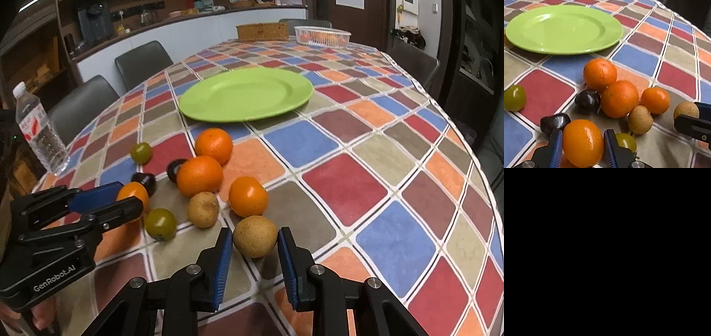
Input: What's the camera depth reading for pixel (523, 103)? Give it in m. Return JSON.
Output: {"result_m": 0.160}
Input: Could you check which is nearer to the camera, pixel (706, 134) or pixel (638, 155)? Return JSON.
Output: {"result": "pixel (706, 134)"}
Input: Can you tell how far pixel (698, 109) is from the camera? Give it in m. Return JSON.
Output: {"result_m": 0.165}
